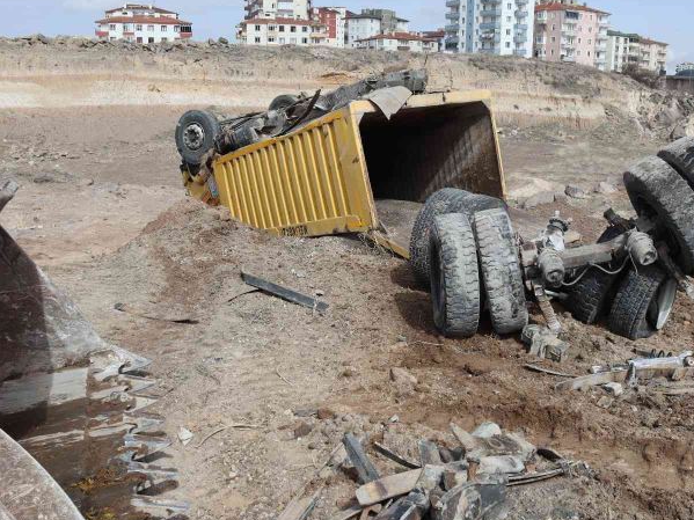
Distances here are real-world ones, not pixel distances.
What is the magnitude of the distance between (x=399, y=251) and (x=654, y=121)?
2321 cm

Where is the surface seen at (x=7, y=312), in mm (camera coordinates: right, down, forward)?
(-2027, 312, 4634)

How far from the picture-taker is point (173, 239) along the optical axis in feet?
27.3

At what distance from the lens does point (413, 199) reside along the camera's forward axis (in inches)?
397

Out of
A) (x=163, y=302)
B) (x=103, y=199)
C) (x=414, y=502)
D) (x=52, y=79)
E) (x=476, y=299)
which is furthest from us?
(x=52, y=79)

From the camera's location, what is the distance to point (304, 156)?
26.8ft

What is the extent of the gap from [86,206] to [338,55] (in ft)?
56.3

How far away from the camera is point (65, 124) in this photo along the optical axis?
880 inches

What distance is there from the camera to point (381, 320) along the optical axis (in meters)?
6.41

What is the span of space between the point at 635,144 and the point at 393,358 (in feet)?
55.3

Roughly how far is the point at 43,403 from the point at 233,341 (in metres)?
1.75

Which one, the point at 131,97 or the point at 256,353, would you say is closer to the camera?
the point at 256,353

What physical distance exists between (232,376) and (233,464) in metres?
1.24

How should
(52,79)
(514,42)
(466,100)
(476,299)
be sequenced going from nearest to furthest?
(476,299) < (466,100) < (52,79) < (514,42)

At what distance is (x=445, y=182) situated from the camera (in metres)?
9.47

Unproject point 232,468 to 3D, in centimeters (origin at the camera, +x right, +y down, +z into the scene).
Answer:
(-62, 113, 412)

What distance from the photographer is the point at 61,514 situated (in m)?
2.89

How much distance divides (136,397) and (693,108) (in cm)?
2770

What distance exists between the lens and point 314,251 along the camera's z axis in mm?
7956

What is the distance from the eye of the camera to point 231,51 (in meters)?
26.7

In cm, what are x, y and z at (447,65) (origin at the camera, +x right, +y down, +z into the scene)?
(384, -741, 2852)

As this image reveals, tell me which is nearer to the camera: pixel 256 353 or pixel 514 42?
pixel 256 353

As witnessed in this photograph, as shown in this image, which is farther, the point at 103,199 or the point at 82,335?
the point at 103,199
